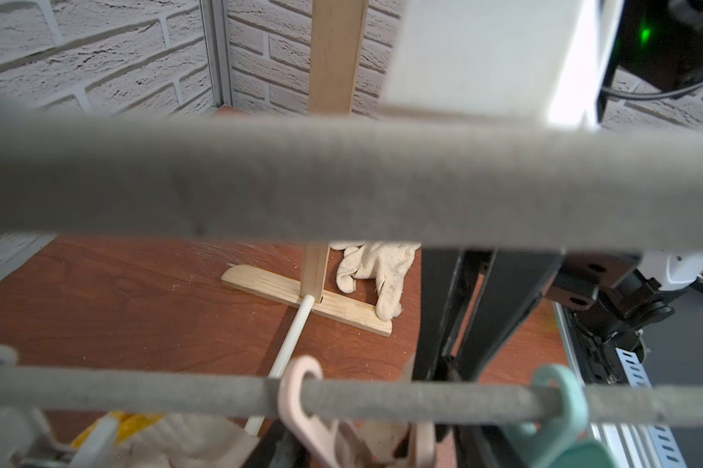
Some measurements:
[request] Which way is the glove at (381, 262) from the fingertips, left or right, and how far? Tell me briefly.
[reply] Best guess: 6 millimeters to the left.
[request] Which way is the pink clip at (334, 443) from the fingertips, left or right, and how far? Tell me briefly.
[reply] Best guess: 13 millimeters to the left.
[request] In the direction the gripper is pointing, how far off is the glove at (381, 262)? Tell me briefly.
[reply] About 303 millimeters.
[request] What's the distance from my viewpoint to the pink clip at (334, 443)? Tell me briefly.
[reply] Roughly 73 millimeters.
